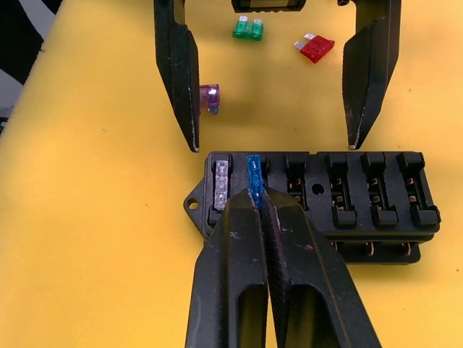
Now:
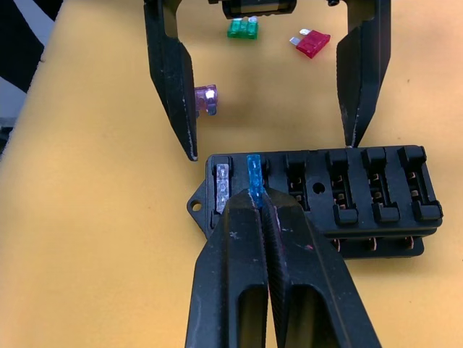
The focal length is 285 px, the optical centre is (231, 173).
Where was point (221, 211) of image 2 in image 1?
[218, 207]
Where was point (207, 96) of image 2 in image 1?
[210, 95]
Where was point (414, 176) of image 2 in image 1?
[412, 182]
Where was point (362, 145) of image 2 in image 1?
[362, 149]
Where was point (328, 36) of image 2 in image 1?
[333, 42]
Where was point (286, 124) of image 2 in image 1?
[287, 126]
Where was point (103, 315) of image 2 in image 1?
[94, 310]
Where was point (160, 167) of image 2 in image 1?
[159, 162]
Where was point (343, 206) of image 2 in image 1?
[342, 208]
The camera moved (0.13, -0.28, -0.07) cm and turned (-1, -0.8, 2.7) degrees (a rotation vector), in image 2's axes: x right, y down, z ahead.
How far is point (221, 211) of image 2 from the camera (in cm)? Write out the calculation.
Same point in image 1: (218, 207)
Lens distortion: small
Corrected for the turn = (218, 207) rotated by (1, 0.8, -2.7) degrees = (224, 202)
Parallax in y = 202 - 211 = -9 px, too small to triangulate
Depth: about 10.7 cm
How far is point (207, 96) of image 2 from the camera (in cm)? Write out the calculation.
Same point in image 1: (210, 95)
Lens distortion: small
Corrected for the turn = (210, 95) rotated by (1, 0.8, -2.7) degrees = (210, 91)
Parallax in y = 91 - 96 = -5 px, too small to triangulate
Depth: about 15.3 cm
